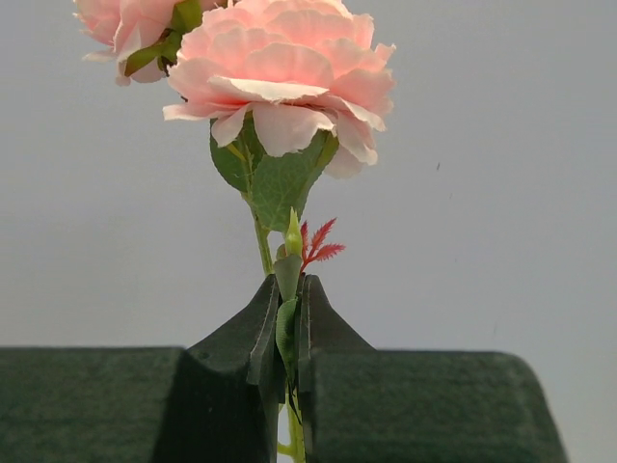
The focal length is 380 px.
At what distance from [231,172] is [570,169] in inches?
13.84

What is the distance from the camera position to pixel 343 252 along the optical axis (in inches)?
13.20

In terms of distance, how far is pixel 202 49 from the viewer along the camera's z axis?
3.70 inches

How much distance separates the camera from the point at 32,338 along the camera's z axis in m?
0.30

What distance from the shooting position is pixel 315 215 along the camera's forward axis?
1.057ft

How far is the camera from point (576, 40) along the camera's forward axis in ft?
1.03

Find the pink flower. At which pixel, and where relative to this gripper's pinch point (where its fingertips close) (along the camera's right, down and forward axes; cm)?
(289,77), offset (0.1, -5.8, -5.5)

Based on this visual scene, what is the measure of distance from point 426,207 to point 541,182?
0.375 ft

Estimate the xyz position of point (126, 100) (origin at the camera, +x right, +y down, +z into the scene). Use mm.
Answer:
(-135, -99, 274)

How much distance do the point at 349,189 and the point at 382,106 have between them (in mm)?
212

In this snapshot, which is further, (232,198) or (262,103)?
(232,198)

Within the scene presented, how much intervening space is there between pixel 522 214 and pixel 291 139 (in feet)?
1.08

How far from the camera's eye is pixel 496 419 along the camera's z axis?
30 mm

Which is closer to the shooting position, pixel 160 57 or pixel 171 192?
pixel 160 57

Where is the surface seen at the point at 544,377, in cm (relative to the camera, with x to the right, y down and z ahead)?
(26.3, 16.0, 42.2)

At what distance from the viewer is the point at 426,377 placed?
1.26 inches

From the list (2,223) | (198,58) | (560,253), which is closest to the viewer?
(198,58)

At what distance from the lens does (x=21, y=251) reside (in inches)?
11.36
